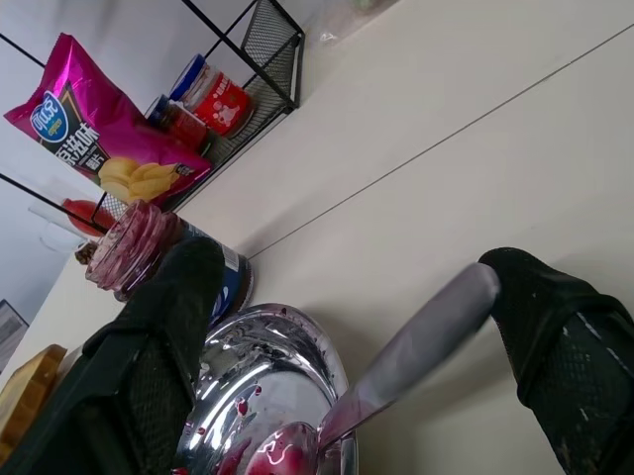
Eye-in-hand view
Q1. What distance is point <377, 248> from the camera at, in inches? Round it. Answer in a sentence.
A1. The camera sees point <377, 248> at a depth of 7 in.

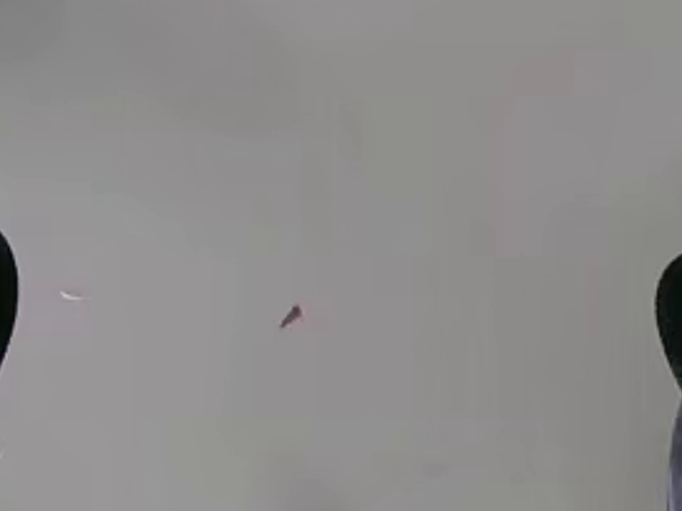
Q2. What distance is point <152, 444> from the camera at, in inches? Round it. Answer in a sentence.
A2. The camera sees point <152, 444> at a depth of 9 in.

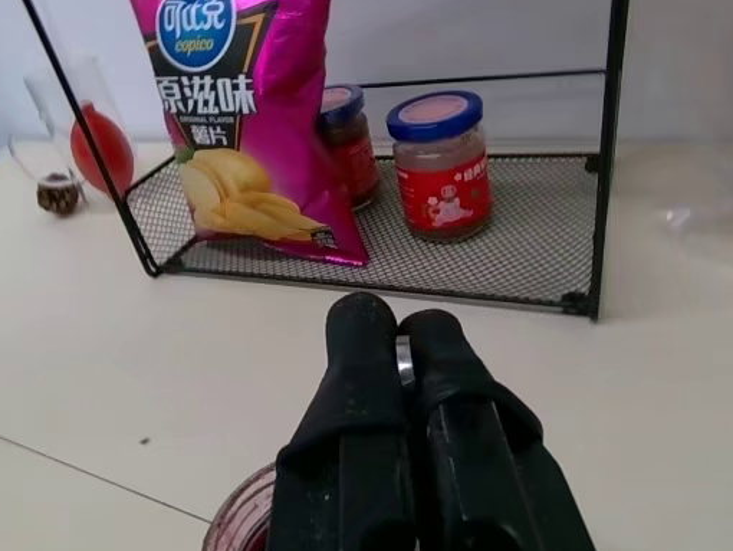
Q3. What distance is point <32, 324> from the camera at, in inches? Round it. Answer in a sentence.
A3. The camera sees point <32, 324> at a depth of 16 in.

